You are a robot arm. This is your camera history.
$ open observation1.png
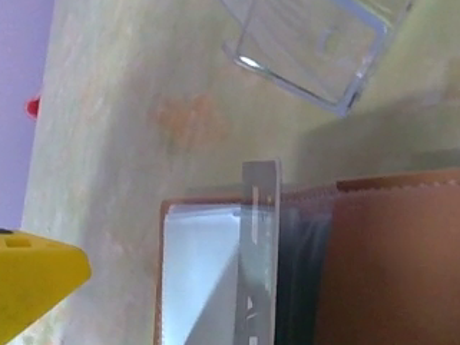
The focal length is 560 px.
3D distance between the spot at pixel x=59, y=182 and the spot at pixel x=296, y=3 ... 32.8 cm
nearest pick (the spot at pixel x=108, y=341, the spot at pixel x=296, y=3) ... The spot at pixel x=296, y=3
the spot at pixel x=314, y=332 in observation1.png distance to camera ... 11.6 cm
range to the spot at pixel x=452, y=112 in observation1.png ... 10.0 cm
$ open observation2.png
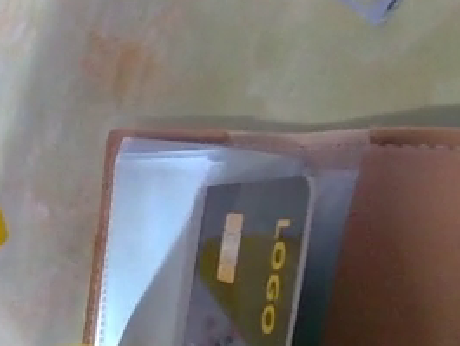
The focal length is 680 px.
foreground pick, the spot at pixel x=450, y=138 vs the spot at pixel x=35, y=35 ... The spot at pixel x=450, y=138
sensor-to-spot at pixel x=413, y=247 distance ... 10.3 cm
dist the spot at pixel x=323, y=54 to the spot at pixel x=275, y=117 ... 1.6 cm
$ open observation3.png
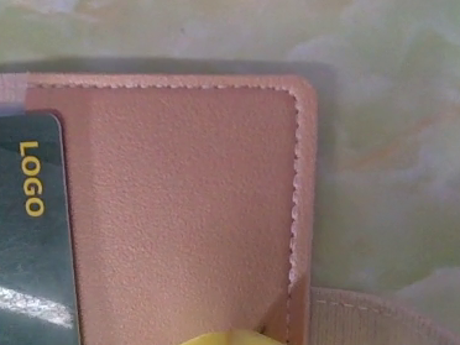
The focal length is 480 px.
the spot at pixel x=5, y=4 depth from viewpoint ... 10.5 cm
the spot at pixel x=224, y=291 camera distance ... 9.8 cm
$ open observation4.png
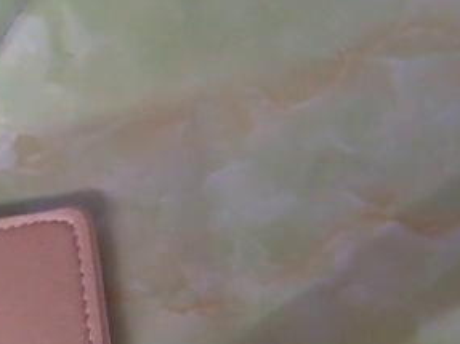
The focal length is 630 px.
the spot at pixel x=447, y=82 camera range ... 12.4 cm
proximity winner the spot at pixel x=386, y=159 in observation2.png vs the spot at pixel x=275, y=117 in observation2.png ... The spot at pixel x=386, y=159 in observation2.png
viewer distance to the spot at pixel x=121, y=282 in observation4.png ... 13.7 cm
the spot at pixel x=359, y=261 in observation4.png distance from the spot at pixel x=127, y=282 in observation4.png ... 5.0 cm
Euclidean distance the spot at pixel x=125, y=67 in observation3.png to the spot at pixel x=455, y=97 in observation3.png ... 6.6 cm
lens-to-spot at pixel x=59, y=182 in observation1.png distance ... 44.4 cm
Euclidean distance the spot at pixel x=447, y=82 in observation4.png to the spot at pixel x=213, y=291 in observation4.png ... 6.2 cm
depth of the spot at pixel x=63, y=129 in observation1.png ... 46.5 cm
